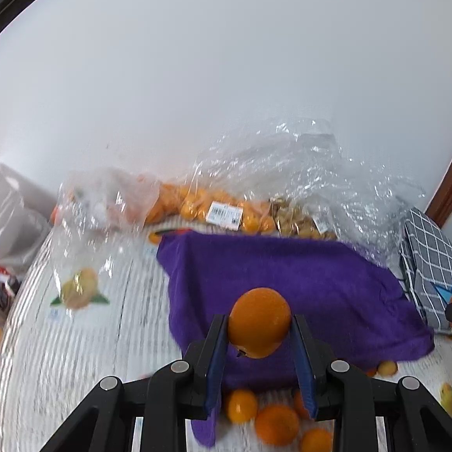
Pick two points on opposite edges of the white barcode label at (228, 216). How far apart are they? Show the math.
True size: about 5.8 cm
Opposite edges: (208, 211), (240, 220)
Size in the image = sqrt((240 - 208)^2 + (220 - 211)^2) = 33 px
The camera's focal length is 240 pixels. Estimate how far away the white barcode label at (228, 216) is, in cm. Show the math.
Depth = focal length * true size / size in the image = 240 * 5.8 / 33 = 42.2 cm
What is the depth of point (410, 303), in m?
0.316
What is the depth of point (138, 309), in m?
0.253
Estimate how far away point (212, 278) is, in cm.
31.0
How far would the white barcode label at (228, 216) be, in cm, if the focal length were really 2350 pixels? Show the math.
Depth = focal length * true size / size in the image = 2350 * 5.8 / 33 = 413.0 cm
